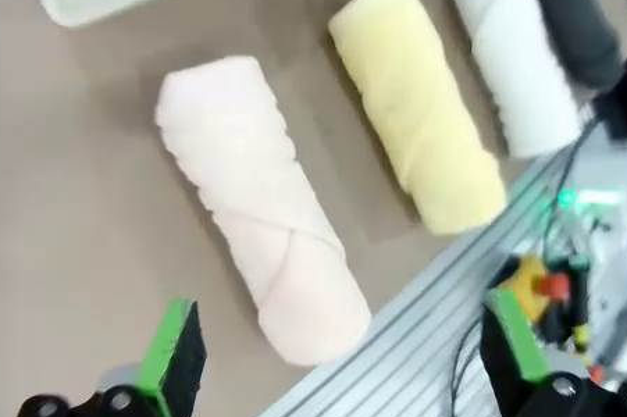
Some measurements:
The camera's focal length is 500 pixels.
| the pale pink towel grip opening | 6 centimeters |
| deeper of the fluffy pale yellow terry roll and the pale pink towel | the fluffy pale yellow terry roll |
